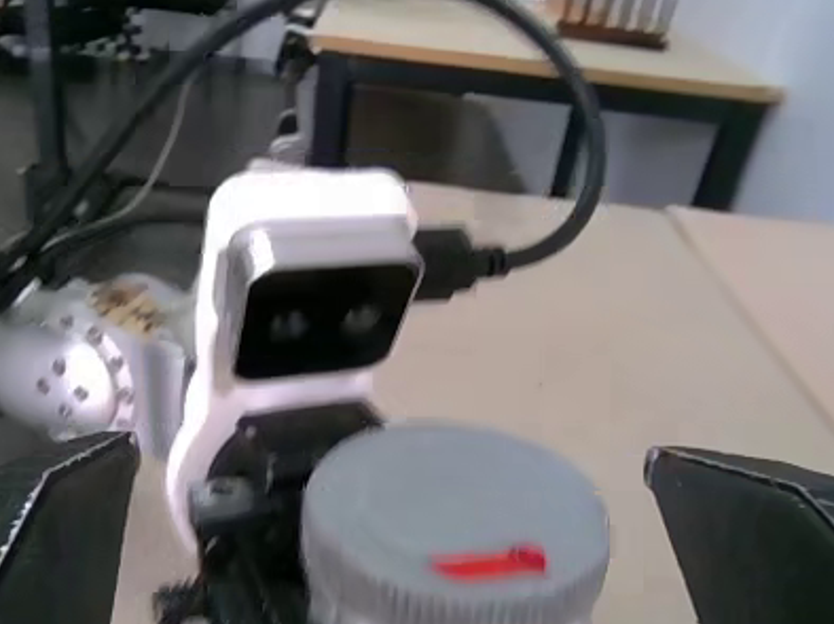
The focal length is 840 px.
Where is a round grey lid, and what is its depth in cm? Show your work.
Location: (445, 531)
Opposite edges: (304, 517), (607, 548)
Apparent size = sqrt((607 - 304)**2 + (548 - 517)**2) = 305 px
Physical size ~ 4.6 cm
Depth = focal length * physical size / apparent size = 840 * 4.6 / 305 = 12.7 cm
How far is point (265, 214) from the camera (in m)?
0.180
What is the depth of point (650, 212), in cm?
78.5
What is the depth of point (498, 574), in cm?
11.8
